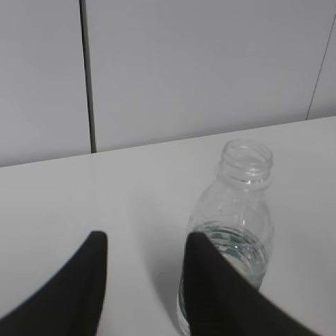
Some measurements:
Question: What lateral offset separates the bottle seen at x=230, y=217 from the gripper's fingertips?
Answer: right 52 millimeters

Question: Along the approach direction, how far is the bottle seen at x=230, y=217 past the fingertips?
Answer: 88 millimeters

